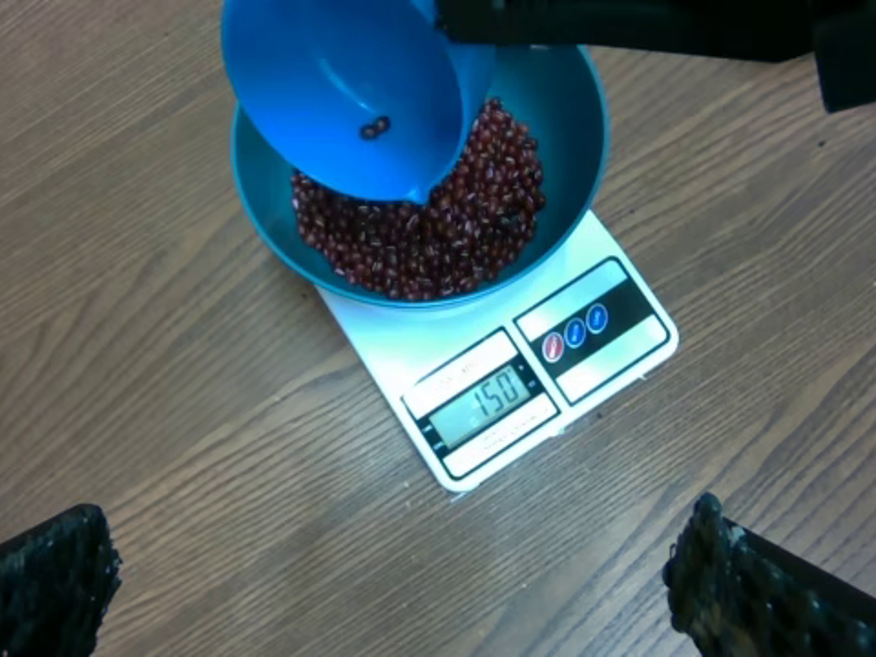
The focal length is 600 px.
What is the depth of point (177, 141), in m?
0.388
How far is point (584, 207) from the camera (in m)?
0.239
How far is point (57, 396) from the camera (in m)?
0.352
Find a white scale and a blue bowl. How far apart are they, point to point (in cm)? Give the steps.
White scale: pixel (493, 367), depth ≈ 31.9 cm
Blue bowl: pixel (544, 83), depth ≈ 29.6 cm
Difference in the image plane ≈ 14.6 cm
Depth difference = 31.9 − 29.6 = 2.3 cm
Straight-line distance = √(difference in the image plane² + depth difference²) = √(14.6² + 2.3²) = 14.8 cm
